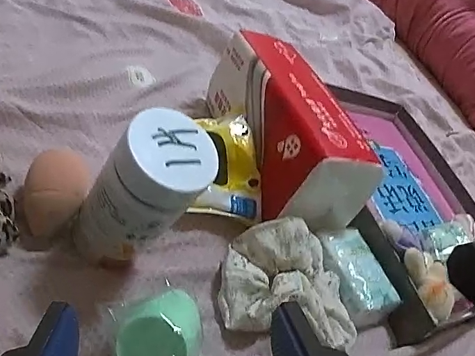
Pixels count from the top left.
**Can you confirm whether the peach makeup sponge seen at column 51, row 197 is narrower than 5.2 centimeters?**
yes

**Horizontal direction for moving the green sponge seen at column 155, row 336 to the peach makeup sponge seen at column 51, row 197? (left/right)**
left

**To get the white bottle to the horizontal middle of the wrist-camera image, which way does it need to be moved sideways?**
right

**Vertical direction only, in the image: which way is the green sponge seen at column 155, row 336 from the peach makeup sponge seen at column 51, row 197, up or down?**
down

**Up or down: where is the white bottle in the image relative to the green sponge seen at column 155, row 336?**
up

